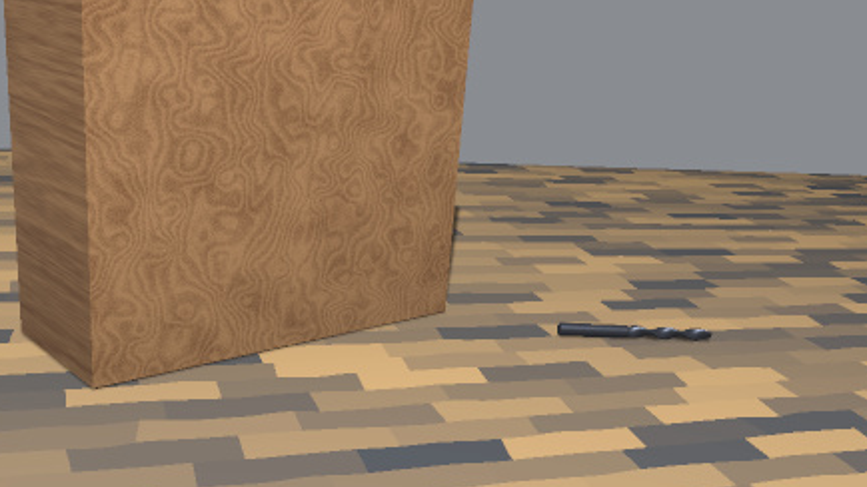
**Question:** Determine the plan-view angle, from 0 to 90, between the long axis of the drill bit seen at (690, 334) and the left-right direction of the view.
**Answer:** 6°

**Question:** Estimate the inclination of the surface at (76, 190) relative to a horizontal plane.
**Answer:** 90°

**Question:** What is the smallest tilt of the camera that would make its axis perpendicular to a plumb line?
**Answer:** 15°

